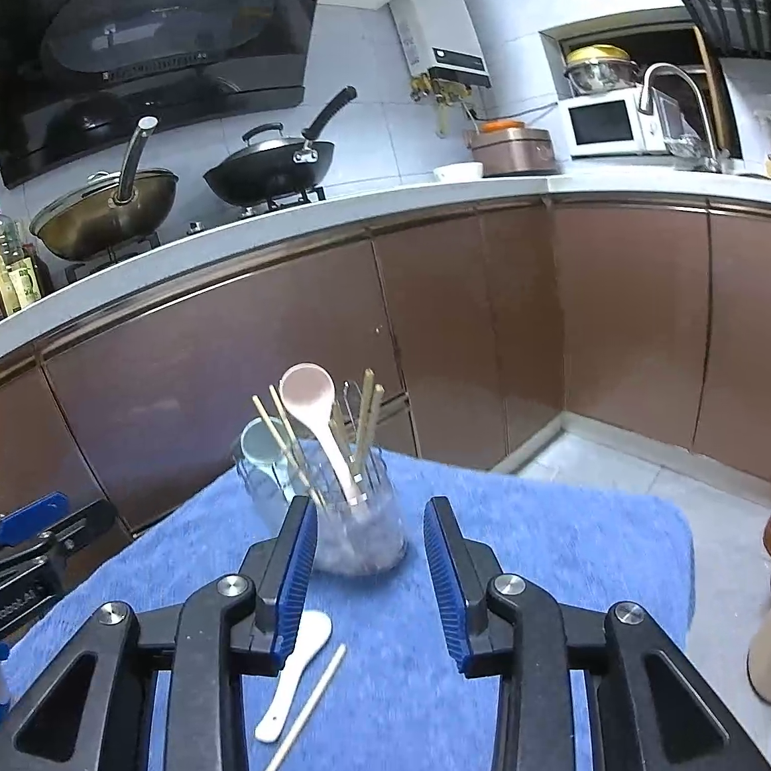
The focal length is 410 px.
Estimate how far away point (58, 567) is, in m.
0.131
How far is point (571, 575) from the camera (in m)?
0.305
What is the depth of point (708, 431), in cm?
79.3
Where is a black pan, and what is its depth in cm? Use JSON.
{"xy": [278, 166], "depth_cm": 74.1}
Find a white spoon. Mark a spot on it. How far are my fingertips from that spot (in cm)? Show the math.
Where the fingertips would meet: pixel (373, 518), depth ≈ 12.9 cm
White spoon: pixel (308, 394), depth ≈ 36.8 cm
Forward = object depth - fingertip depth = 36.8 - 12.9 = 23.9 cm
Right of the fingertips ≈ -5.7 cm
Down from the fingertips ≈ -4.7 cm
Straight-line distance = sqrt(forward^2 + right^2 + down^2) = sqrt(23.9^2 + (-5.7)^2 + (-4.7)^2) = 25.0 cm
